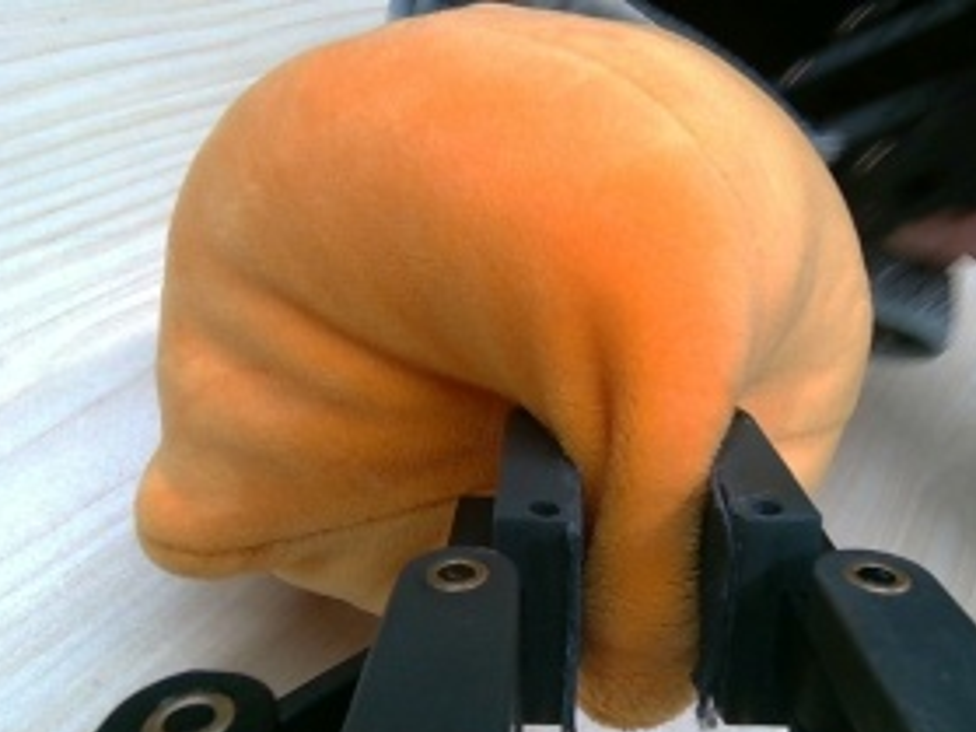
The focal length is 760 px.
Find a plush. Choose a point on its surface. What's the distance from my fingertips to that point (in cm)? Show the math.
Where the fingertips would meet: at (624, 471), depth ≈ 11.4 cm
Plush: at (512, 215), depth ≈ 7.7 cm
Forward = object depth - fingertip depth = 7.7 - 11.4 = -3.7 cm
Right of the fingertips ≈ -1.4 cm
Down from the fingertips ≈ -2.8 cm
Straight-line distance = √(forward² + right² + down²) = √((-3.7)² + (-1.4)² + (-2.8)²) = 4.8 cm
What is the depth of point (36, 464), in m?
0.155
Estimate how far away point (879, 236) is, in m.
0.199
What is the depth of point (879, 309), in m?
0.210
